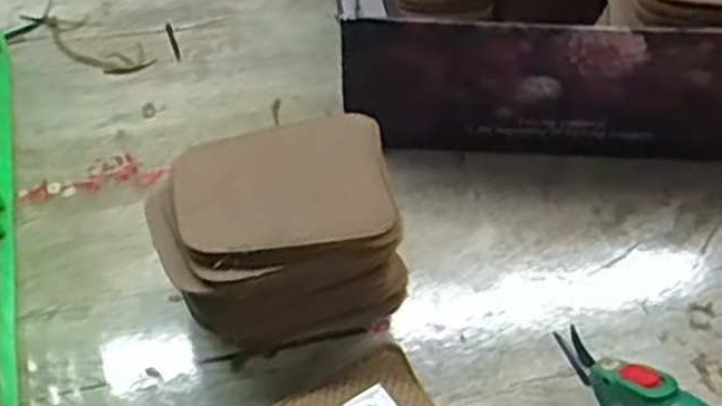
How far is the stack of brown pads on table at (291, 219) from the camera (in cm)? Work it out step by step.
Opposite edges: (159, 259), (399, 209)
Actual size ≈ 14.9 cm
Size in pixels = sqrt((399 - 159)^2 + (259 - 209)^2) = 245 px
Focal length ≈ 840 px
Distance from the camera = focal length * actual size / size in pixels = 840 * 14.9 / 245 = 51.1 cm
